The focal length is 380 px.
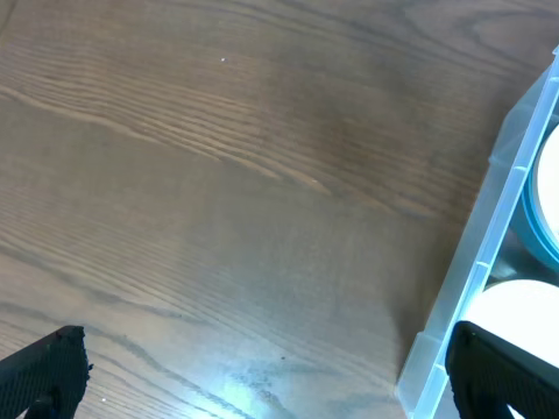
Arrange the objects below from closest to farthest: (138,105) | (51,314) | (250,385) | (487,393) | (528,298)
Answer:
(487,393) < (528,298) < (250,385) < (51,314) < (138,105)

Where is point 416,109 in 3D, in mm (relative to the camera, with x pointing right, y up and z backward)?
(160, 117, -452)

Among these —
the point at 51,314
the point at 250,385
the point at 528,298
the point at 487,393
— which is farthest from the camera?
the point at 51,314

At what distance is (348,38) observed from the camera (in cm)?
47.6

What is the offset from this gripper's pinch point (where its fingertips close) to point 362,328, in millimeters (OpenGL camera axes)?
(94, -93, -312)

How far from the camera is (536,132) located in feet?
0.984

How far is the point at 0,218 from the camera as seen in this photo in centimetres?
46.0

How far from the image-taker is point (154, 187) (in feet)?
1.490

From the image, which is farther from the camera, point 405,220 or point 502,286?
point 405,220

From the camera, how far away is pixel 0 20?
520mm

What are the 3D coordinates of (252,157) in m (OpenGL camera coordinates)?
(-0.034, 0.062, -0.453)

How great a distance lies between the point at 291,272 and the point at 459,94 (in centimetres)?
28.5

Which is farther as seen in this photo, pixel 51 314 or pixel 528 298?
pixel 51 314

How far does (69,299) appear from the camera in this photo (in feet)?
1.423

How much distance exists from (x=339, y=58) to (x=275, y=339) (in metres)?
0.342

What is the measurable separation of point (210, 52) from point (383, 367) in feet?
1.401

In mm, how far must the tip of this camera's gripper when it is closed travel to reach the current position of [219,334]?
342

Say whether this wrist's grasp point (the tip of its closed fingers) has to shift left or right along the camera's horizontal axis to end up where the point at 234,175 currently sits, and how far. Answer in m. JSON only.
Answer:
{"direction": "left", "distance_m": 0.048}

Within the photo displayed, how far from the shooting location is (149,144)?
46.6 cm

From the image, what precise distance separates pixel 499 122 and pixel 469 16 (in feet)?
0.461

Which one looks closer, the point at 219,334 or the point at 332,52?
the point at 219,334

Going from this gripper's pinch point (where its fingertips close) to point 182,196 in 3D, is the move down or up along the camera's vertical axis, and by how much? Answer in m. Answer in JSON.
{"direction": "up", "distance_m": 0.050}

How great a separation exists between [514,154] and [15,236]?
54.6cm

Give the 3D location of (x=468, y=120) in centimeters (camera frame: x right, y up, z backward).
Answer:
(21.7, 10.3, -44.5)

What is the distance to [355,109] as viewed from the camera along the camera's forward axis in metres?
0.457

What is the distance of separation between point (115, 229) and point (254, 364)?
22.7 cm

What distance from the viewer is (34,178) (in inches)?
18.40
